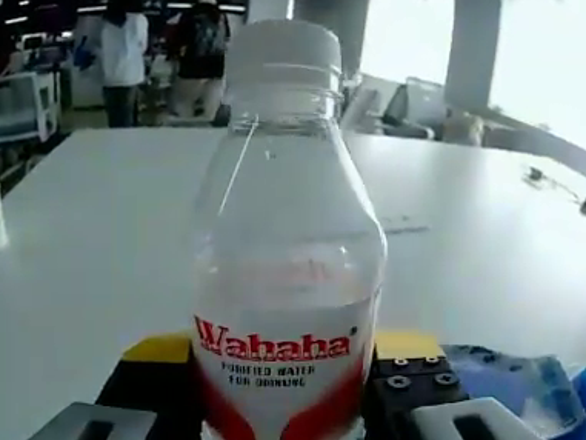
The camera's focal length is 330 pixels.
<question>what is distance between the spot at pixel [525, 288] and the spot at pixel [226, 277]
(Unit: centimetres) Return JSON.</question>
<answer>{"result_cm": 49.1}</answer>
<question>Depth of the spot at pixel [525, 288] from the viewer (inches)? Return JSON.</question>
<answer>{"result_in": 15.4}</answer>
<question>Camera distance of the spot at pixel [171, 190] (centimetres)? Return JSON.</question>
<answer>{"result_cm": 53.4}</answer>
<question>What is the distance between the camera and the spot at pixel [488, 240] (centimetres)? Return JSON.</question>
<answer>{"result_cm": 51.2}</answer>
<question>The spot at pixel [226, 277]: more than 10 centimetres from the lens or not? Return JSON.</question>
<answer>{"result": false}</answer>
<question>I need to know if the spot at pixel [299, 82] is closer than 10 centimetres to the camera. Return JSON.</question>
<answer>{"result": true}</answer>
